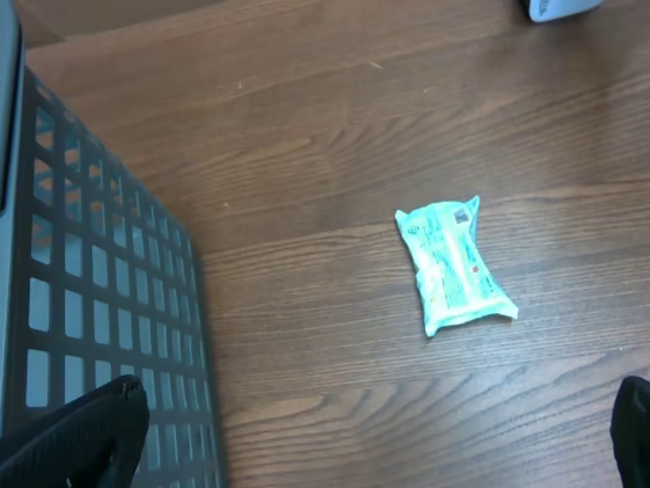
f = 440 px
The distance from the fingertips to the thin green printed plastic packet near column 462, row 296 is 307 mm.
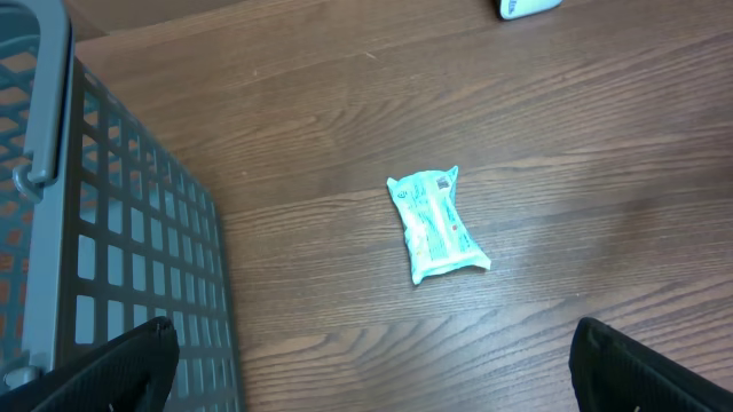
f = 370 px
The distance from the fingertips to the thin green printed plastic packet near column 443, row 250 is 307 mm.
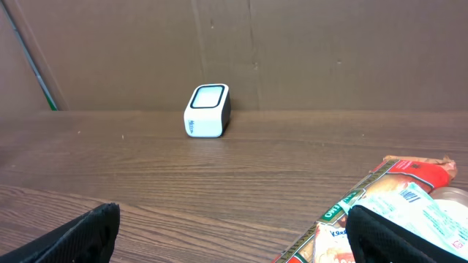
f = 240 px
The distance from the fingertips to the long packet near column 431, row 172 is 311 mm.
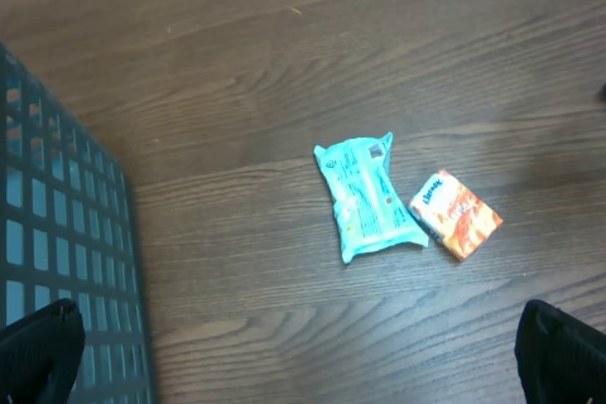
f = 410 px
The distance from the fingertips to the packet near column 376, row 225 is 307 mm.
